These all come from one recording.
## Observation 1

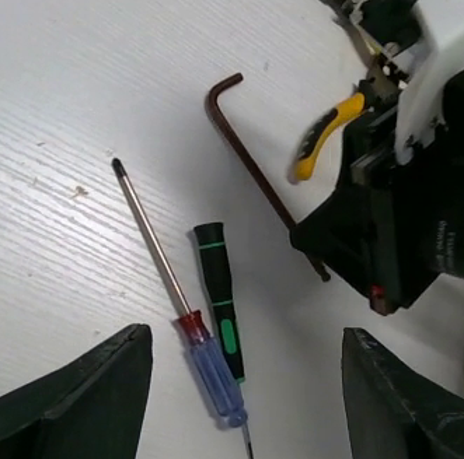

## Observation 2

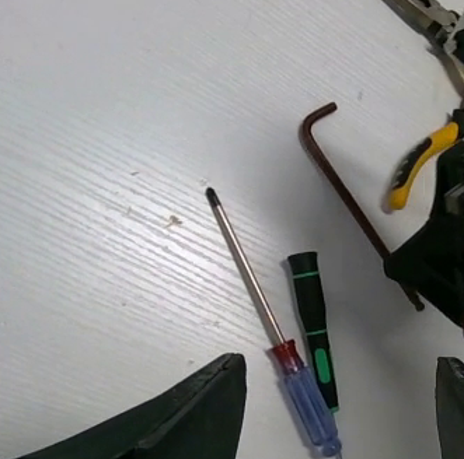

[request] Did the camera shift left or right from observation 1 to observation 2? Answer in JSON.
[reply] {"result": "left"}
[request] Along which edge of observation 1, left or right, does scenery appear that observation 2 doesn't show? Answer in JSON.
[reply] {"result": "right"}
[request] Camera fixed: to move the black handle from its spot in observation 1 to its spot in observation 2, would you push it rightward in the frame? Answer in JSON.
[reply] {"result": "yes"}
